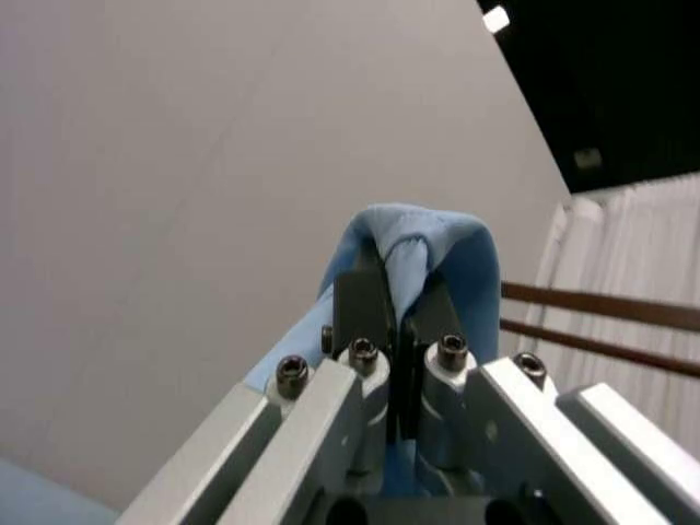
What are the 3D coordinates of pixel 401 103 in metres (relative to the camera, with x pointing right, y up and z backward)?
(0.158, 0.343, -1.004)

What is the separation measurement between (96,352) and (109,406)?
0.241ft

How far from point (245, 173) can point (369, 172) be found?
33.8 cm

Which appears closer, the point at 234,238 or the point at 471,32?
the point at 234,238

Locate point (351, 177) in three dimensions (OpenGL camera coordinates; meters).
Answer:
(0.014, 0.166, -0.903)

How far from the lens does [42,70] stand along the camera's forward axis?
1.823 ft

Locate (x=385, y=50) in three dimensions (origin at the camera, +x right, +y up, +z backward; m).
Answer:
(0.108, 0.440, -0.970)

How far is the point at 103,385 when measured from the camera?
23.73 inches

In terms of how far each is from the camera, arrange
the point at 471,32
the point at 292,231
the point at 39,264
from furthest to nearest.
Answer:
the point at 471,32, the point at 292,231, the point at 39,264

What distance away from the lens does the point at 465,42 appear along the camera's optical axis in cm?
115.8

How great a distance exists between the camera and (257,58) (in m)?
0.78

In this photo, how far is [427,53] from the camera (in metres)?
1.06

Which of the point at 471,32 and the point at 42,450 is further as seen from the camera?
the point at 471,32

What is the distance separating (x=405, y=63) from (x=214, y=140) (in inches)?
22.81

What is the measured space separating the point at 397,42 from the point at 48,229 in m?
0.87

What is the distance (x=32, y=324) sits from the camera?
555 millimetres

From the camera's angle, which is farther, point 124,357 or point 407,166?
point 407,166

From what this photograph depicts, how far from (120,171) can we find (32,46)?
0.588 ft

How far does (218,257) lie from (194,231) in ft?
0.19

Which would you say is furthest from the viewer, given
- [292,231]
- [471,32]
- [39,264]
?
[471,32]

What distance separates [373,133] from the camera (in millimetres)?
946

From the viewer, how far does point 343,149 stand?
2.929ft

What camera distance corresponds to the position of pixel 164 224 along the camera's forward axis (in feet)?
2.11
